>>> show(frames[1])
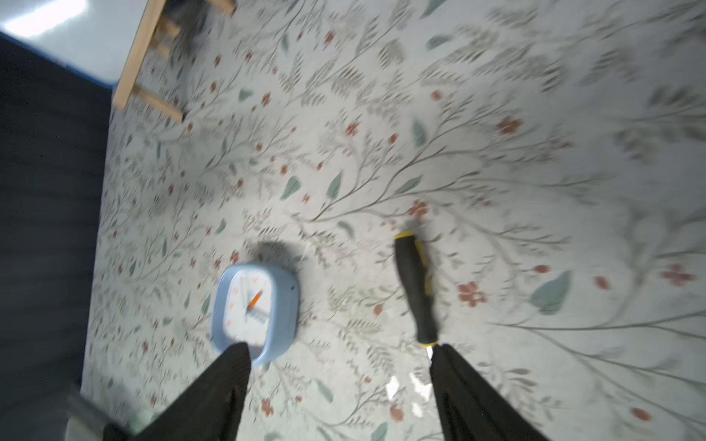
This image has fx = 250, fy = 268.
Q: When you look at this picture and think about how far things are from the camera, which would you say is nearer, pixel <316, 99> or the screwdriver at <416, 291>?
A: the screwdriver at <416, 291>
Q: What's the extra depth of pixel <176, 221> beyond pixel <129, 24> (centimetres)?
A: 8.7 cm
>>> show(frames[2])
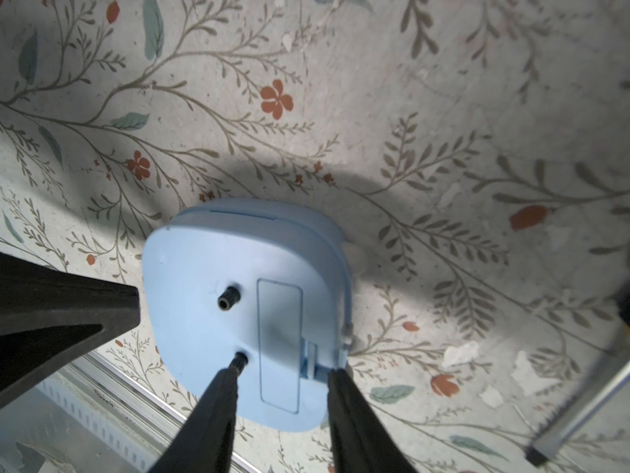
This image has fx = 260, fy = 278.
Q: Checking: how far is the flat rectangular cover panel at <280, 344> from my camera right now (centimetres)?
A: 10.8 cm
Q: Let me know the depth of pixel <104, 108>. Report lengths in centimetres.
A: 13.5 cm
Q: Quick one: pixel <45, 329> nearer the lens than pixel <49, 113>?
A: yes
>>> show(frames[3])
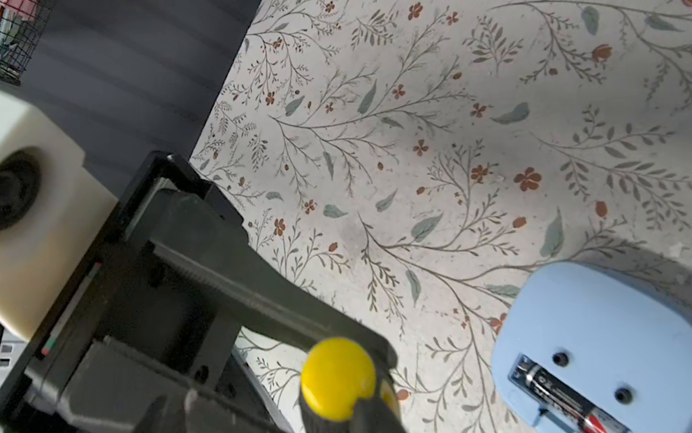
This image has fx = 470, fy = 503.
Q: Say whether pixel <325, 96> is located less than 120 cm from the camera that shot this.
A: yes
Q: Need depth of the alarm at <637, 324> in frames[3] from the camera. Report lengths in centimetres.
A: 27.3 cm
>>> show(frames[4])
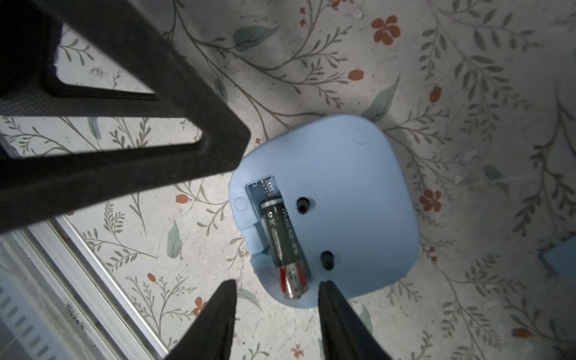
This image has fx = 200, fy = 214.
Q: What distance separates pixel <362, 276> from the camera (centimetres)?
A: 10.4 cm
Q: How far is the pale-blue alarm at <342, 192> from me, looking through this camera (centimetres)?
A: 9.9 cm
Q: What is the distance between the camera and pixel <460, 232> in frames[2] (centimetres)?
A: 11.3 cm
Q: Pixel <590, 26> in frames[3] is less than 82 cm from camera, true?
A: yes
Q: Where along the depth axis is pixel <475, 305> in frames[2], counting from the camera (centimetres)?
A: 12.2 cm
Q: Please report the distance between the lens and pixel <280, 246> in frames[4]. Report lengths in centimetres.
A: 10.3 cm
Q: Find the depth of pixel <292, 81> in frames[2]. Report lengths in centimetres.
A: 10.8 cm
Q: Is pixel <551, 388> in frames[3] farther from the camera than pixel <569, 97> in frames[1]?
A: yes
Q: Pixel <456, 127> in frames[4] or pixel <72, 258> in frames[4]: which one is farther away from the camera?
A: pixel <72, 258> in frames[4]
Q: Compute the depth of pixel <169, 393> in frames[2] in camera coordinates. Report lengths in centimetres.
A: 21.0 cm
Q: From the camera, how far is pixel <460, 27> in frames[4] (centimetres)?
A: 12.0 cm
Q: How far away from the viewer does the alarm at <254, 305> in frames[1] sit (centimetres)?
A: 28.4 cm
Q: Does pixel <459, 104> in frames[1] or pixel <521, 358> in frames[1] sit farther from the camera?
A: pixel <459, 104> in frames[1]
